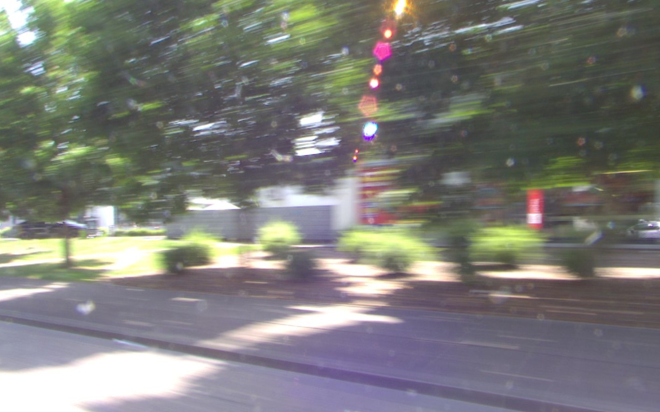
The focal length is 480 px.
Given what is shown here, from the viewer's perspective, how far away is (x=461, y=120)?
321 inches

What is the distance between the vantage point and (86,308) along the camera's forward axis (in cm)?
879

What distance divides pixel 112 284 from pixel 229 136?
4.72m

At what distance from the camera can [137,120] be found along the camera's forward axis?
10613 mm

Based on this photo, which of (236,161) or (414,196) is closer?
(414,196)

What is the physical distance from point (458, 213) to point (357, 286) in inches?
102

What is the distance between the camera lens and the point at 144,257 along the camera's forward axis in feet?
60.4

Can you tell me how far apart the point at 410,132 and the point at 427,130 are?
1.82 feet

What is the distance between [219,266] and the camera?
14.5 m

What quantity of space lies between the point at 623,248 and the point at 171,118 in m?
12.1

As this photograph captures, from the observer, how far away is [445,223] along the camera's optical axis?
10321 millimetres

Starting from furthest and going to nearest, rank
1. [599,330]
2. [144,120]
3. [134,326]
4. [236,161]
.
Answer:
1. [236,161]
2. [144,120]
3. [134,326]
4. [599,330]

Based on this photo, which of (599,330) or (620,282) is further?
(620,282)

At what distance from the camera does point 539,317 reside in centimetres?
714

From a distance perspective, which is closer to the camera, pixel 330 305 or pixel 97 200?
pixel 330 305

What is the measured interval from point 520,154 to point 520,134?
25cm

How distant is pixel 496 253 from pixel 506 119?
6888 millimetres

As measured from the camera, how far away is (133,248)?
21672mm

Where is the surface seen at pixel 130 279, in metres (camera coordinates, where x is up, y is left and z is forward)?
(-1.86, 5.25, 12.65)

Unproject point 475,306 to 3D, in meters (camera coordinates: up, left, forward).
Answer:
(-1.59, -2.39, 7.88)

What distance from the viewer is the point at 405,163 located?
8.82 meters

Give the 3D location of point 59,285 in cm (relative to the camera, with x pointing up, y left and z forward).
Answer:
(-192, 677, 1200)

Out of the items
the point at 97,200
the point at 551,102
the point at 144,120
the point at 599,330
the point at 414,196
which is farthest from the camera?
the point at 97,200
